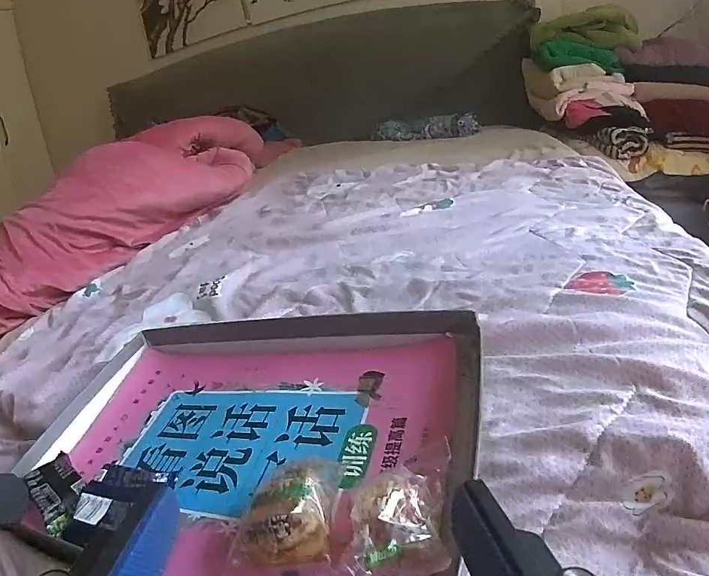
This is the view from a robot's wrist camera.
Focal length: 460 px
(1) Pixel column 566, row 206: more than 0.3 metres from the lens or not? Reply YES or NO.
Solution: YES.
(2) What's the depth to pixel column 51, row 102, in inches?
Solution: ~91.9 inches.
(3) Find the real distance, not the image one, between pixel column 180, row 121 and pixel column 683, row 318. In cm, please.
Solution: ~128.9 centimetres.
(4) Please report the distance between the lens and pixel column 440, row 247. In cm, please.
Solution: ~57.2 centimetres.
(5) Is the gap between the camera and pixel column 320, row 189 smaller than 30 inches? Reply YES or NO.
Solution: NO.
